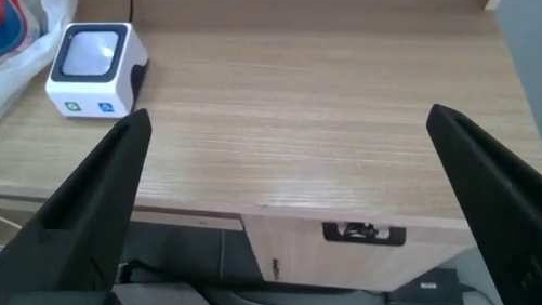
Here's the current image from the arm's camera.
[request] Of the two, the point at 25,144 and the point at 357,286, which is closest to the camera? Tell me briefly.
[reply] Pretty sure it's the point at 25,144.
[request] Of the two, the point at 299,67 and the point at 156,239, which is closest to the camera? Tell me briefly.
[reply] Pretty sure it's the point at 299,67.
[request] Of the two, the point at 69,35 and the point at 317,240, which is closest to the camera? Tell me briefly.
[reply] Pretty sure it's the point at 69,35.
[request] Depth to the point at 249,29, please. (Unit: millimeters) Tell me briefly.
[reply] 538 mm or so.
